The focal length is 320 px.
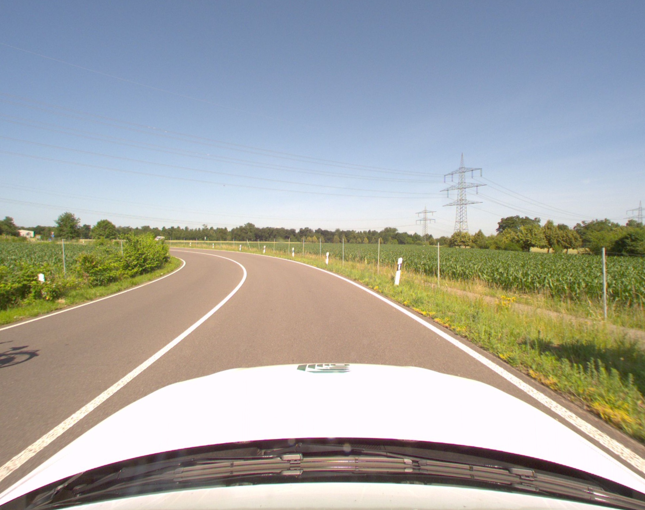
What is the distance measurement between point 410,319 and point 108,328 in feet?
19.3

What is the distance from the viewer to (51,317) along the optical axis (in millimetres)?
7809

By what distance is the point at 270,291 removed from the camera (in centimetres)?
1057

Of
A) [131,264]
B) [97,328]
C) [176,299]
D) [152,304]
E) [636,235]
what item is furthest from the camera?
[636,235]

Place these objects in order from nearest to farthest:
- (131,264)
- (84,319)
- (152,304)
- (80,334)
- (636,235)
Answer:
(80,334), (84,319), (152,304), (131,264), (636,235)

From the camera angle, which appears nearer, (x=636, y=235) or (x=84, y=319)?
(x=84, y=319)

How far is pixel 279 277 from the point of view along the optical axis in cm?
1481

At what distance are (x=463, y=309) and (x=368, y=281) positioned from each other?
5.05 metres

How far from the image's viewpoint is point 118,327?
6.27m

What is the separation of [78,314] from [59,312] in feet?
3.27

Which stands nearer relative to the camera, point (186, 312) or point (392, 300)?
point (186, 312)

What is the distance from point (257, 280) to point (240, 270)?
5642mm

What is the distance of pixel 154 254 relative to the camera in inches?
843

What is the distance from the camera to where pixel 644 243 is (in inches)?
1425

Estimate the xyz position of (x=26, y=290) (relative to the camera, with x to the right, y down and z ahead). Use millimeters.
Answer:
(-4207, 500, 4549)

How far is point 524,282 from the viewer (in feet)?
47.2

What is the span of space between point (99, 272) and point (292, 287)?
8.59 meters

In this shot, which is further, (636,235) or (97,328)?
(636,235)

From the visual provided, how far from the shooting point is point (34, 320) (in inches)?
187

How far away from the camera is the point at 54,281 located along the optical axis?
32.9 ft

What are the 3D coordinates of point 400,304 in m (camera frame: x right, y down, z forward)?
(1.85, 1.16, 7.78)

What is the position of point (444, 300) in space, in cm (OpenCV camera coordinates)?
(303, 111, 813)

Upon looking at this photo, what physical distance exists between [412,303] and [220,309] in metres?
4.61
